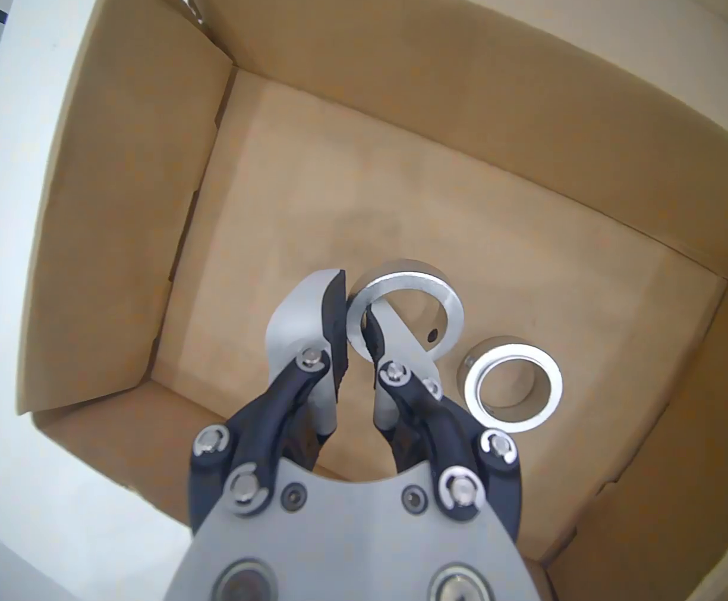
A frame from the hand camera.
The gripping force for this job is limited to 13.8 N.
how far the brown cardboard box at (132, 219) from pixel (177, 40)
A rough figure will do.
9 cm
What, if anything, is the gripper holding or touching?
The gripper has its fingers on either side of the wall of a metal ring.
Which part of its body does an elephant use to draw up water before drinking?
Its trunk.
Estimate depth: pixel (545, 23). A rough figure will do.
8 cm
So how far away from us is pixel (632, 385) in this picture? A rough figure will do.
15 cm
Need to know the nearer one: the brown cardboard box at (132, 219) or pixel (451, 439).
Pixel (451, 439)
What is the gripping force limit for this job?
The gripping force limit is 13.8 N.
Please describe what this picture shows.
A two-fingered gripper reaches into an open brown cardboard box that contains two silver metal rings, one of which is between its fingers.
